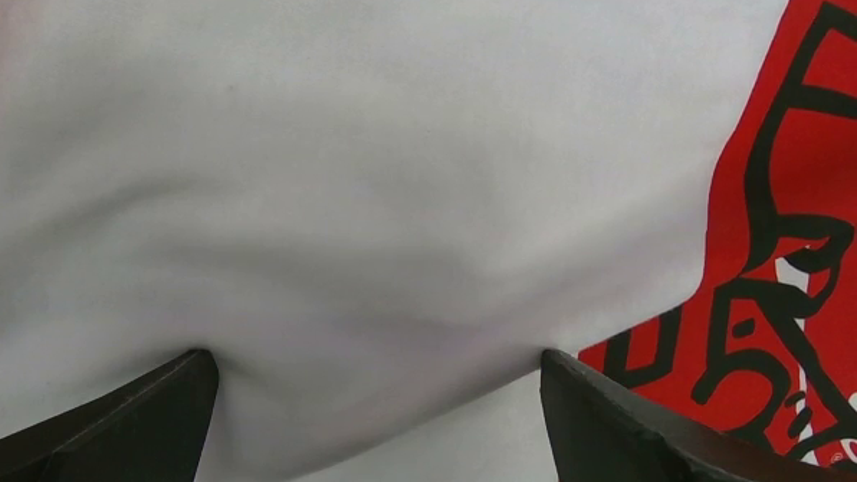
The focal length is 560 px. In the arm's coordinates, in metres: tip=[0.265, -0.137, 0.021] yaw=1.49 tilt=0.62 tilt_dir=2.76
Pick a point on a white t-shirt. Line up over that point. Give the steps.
White t-shirt: pixel (376, 161)
Spot straight below the gripper: (368, 346)
Gap right in the picture ≈ 0.003 m
Gap up in the picture ≈ 0.051 m
Picture right, in the arm's axes = (cos(yaw), sin(yaw)) = (cos(1.49), sin(1.49)) = (0.081, 0.997)
Picture up, in the arm's axes = (-sin(yaw), cos(yaw)) = (-0.997, 0.081)
Move = gap right × picture right + gap up × picture up = 0.003 × (0.081, 0.997) + 0.051 × (-0.997, 0.081) = (-0.051, 0.007) m
Goal = tip + move = (0.265, -0.137) + (-0.051, 0.007) = (0.214, -0.130) m
Distance to move = √((-0.051)² + 0.007²) = 0.051 m
Lined up before moving (within 0.02 m)? 0.051 ≥ 0.02, so no
